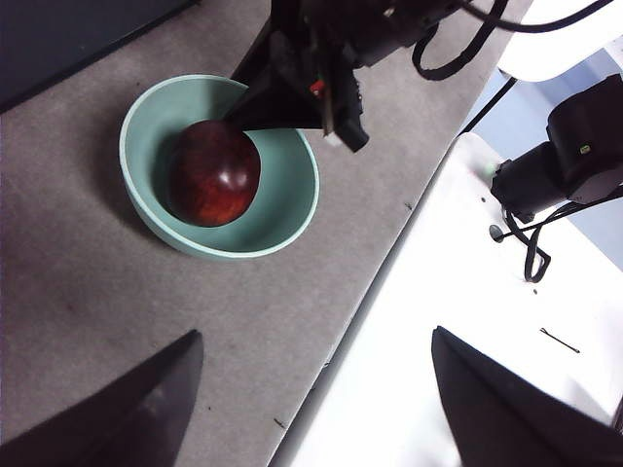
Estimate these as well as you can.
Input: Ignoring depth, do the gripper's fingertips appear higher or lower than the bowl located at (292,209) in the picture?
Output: lower
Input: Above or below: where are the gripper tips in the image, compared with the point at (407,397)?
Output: above
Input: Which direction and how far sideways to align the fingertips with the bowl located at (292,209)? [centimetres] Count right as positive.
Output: -1.9
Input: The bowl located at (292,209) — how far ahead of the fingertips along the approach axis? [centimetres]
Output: 17.5
